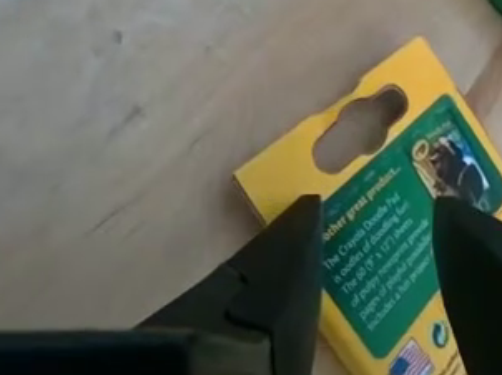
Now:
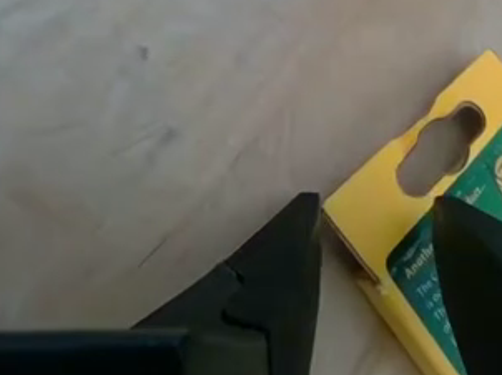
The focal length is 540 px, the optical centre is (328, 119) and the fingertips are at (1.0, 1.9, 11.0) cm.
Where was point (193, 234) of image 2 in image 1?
[149, 207]
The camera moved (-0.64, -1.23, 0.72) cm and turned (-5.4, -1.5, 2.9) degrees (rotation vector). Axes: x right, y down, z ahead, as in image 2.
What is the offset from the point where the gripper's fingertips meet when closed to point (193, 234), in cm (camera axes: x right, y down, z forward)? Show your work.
Match in image 1: (149, 207)
Lens distortion: small
Without the rotation = (149, 207) rotated by (5.4, 1.5, -2.9) degrees = (170, 163)
Disparity in y = 163 - 234 = -71 px
Pixels from centre = 163 - 119 = 44 px
Depth = (focal length * move down - pixels from centre * move ahead) / disparity = (540 * (-1.23) - 44 * 0.72) / (-71) = (-664.2 - 31.68) / (-71) = -695.88 / (-71) = 9.8 cm
Right of the camera = (x - centre x) * depth / focal length = (193 - 328) * 9.8 / 540 = -2.5 cm
Down from the camera = (y - centre y) * depth / focal length = (234 - 119) * 9.8 / 540 = 2.1 cm
Offset = (right, down, depth) - fingertips = (-2.5, 2.1, 9.8) - (1.0, 1.9, 11.0) = (-3.5, 0.2, -1.2) cm
Between the fingers? maybe
